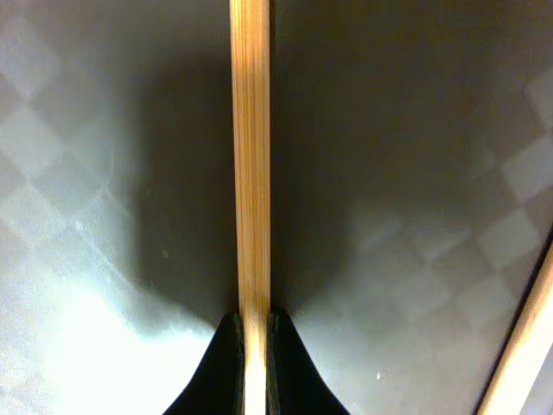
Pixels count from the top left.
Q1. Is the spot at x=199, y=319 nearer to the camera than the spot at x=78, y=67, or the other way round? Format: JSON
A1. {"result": "spot at x=78, y=67"}

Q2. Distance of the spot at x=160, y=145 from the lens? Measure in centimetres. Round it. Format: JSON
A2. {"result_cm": 8}

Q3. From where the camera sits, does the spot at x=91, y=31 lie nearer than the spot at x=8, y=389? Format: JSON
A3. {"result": true}

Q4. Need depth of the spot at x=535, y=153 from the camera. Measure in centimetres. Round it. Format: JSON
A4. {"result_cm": 9}

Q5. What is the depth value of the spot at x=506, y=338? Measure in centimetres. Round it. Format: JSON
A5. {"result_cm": 11}

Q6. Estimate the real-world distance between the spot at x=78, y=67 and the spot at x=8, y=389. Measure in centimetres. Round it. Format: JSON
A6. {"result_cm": 9}

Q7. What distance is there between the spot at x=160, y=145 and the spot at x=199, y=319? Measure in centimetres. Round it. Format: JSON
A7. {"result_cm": 5}

